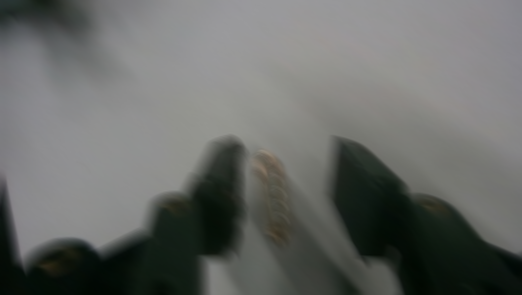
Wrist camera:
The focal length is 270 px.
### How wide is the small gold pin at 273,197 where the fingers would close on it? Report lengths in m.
0.012 meters.

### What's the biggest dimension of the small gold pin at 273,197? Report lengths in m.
0.041 meters.

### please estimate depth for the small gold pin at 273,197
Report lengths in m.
0.119 meters.

